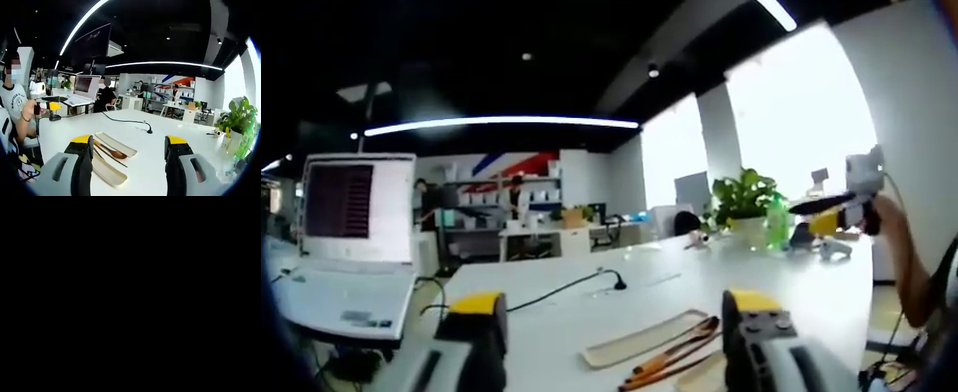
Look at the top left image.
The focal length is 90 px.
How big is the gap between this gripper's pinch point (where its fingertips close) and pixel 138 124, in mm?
589

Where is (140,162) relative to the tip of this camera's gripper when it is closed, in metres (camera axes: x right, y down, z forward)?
(0.029, 0.190, 0.127)

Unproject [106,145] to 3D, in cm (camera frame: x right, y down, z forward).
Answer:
(-10.4, 21.9, 34.0)

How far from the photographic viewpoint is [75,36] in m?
1.905

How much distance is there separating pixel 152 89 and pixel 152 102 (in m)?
1.349

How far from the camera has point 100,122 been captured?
1.947 feet

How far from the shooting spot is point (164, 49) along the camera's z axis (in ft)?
9.324

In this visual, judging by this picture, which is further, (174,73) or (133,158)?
(174,73)

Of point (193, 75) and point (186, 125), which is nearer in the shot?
point (186, 125)

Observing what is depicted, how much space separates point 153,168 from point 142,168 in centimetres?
3.8

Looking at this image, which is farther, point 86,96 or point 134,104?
point 134,104

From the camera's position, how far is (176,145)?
0.073 meters

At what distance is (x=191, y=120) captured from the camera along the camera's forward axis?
2.158 metres

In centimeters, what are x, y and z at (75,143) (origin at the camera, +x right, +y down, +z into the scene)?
(-6.2, 5.2, 7.4)

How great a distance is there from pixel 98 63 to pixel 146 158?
2192 millimetres

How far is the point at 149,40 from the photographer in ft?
8.135

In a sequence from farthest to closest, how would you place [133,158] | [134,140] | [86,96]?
[86,96] → [134,140] → [133,158]

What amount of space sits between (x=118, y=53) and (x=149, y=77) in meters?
2.900

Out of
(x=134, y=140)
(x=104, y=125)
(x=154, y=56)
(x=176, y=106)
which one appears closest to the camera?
(x=134, y=140)

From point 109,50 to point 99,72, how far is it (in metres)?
1.590

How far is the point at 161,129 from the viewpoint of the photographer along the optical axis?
62.0 centimetres

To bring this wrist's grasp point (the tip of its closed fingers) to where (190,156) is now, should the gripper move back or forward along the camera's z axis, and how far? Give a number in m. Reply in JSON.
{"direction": "back", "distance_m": 0.079}

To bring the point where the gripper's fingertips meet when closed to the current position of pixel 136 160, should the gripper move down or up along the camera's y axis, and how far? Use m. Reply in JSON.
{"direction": "down", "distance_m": 0.188}

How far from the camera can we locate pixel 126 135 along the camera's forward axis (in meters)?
0.469

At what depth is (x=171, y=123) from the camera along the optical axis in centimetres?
78.1

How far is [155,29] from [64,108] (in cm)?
325.3

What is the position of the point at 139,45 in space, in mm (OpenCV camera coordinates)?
(403, -2064, 2930)
